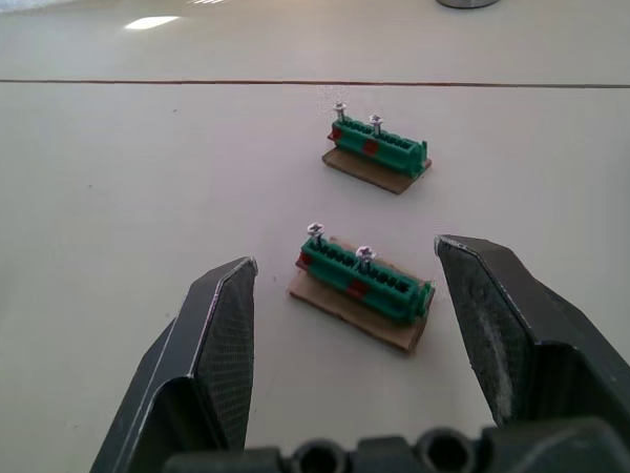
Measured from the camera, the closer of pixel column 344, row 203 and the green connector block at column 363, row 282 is the green connector block at column 363, row 282.
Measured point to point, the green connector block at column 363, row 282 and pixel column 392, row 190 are six centimetres apart.
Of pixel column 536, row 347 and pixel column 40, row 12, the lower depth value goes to pixel column 536, row 347.
